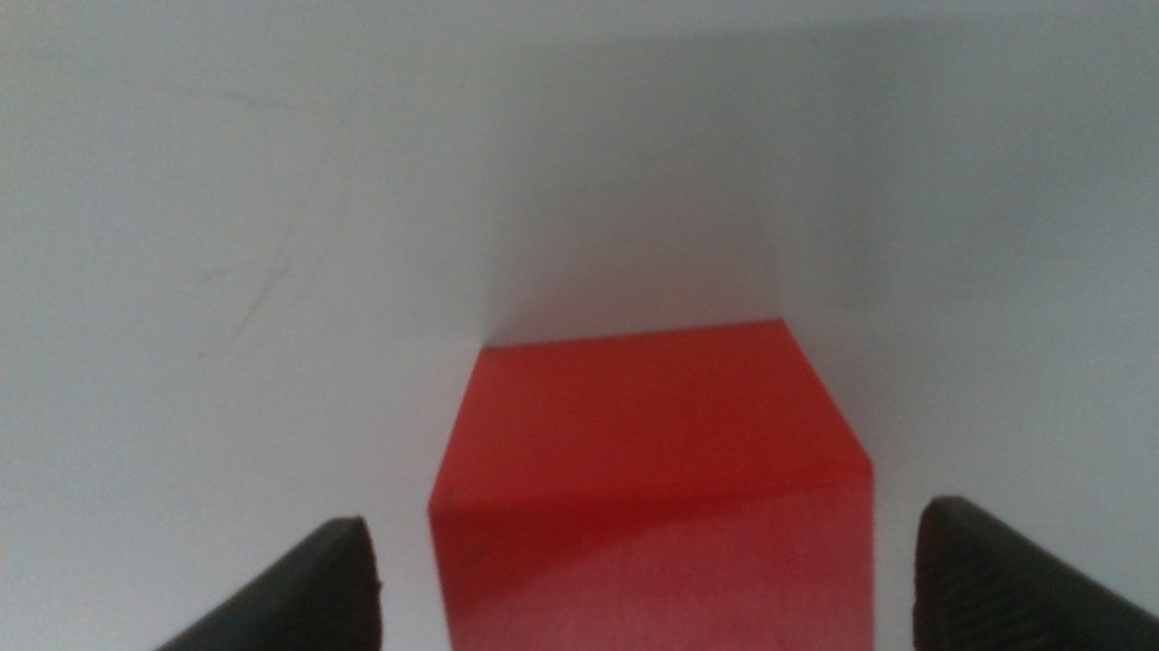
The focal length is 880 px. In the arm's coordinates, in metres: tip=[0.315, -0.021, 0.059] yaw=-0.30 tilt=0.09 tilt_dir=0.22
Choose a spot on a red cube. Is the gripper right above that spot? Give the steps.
Red cube: at (655, 511)
Going straight down, the gripper lands at: (654, 582)
Gap right in the picture: about -0.001 m
Gap up in the picture: about 0.022 m
Picture right, in the arm's axes = (cos(yaw), sin(yaw)) = (cos(-0.30), sin(-0.30)) = (0.955, -0.296)
Picture up, in the arm's axes = (-sin(yaw), cos(yaw)) = (0.296, 0.955)
Move = gap right * picture right + gap up * picture up = -0.001 * (0.955, -0.296) + 0.022 * (0.296, 0.955) = (0.006, 0.021) m
Goal = tip + move = (0.315, -0.021) + (0.006, 0.021) = (0.321, 0.000) m
Distance to move = sqrt(0.006^2 + 0.021^2) = 0.022 m
Lined up (within 0.02 m)? 0.022 >= 0.02, so no
